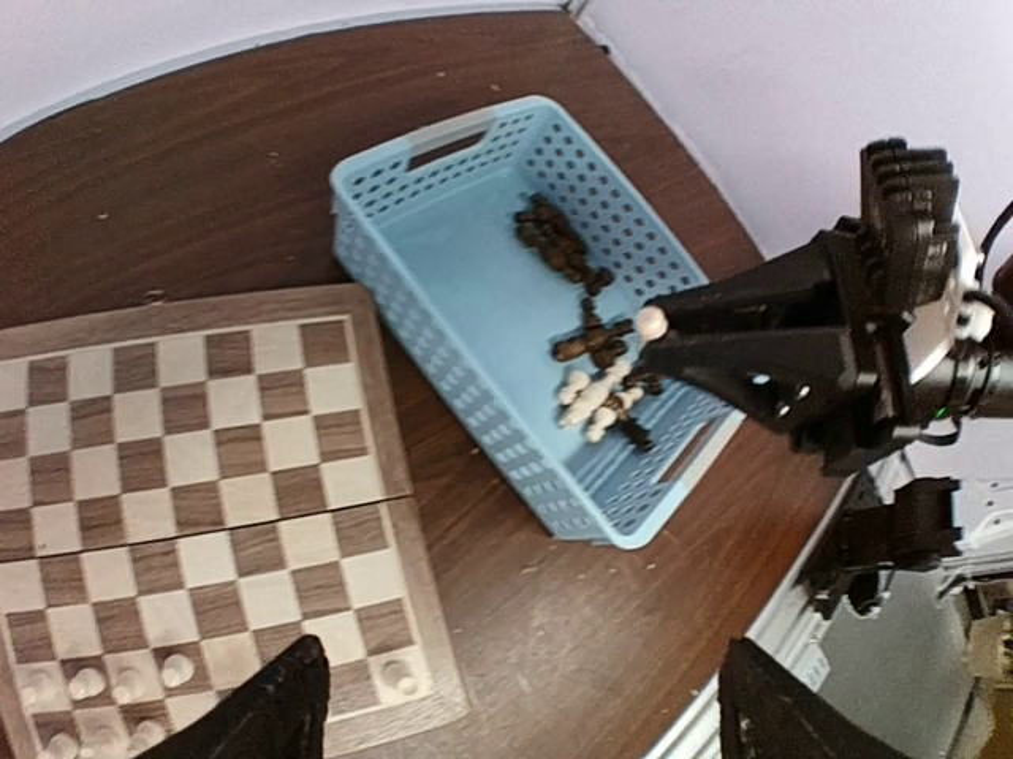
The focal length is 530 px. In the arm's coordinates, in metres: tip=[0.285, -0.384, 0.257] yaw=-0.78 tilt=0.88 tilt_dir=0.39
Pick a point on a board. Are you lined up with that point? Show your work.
Board: at (209, 506)
Where the gripper would land if lowered vertically: (363, 613)
Error right in the picture ≈ -0.094 m
Error up in the picture ≈ 0.051 m
Picture right, in the arm's axes = (cos(yaw), sin(yaw)) = (cos(-0.78), sin(-0.78)) = (0.711, -0.703)
Picture up, in the arm's axes = (-sin(yaw), cos(yaw)) = (0.703, 0.711)
Move = error right · picture right + error up · picture up = -0.094 · (0.711, -0.703) + 0.051 · (0.703, 0.711) = (-0.031, 0.102) m
New position = tip + move = (0.285, -0.384) + (-0.031, 0.102) = (0.254, -0.282) m
Distance to move = √((-0.031)² + 0.102²) = 0.107 m
Lined up (within 0.02 m)? 0.107 ≥ 0.02, so no
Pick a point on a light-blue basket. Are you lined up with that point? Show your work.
Light-blue basket: at (472, 304)
Where the gripper would land if lowered vertically: (363, 613)
Error right in the picture ≈ 0.065 m
Error up in the picture ≈ 0.223 m
Picture right, in the arm's axes = (cos(yaw), sin(yaw)) = (cos(-0.78), sin(-0.78)) = (0.711, -0.703)
Picture up, in the arm's axes = (-sin(yaw), cos(yaw)) = (0.703, 0.711)
Move = error right · picture right + error up · picture up = 0.065 · (0.711, -0.703) + 0.223 · (0.703, 0.711) = (0.203, 0.113) m
New position = tip + move = (0.285, -0.384) + (0.203, 0.113) = (0.488, -0.271) m
Distance to move = √(0.203² + 0.113²) = 0.232 m
Lined up (within 0.02 m)? 0.232 ≥ 0.02, so no
